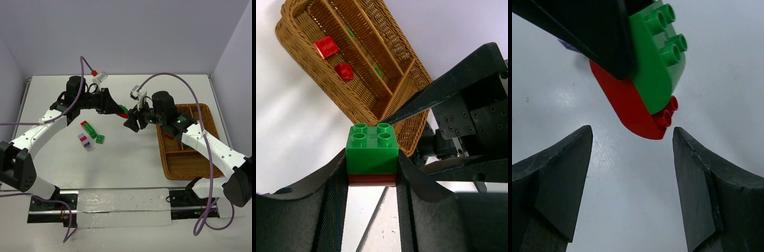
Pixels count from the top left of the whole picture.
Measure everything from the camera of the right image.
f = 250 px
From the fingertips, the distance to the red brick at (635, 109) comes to 1.1 inches.
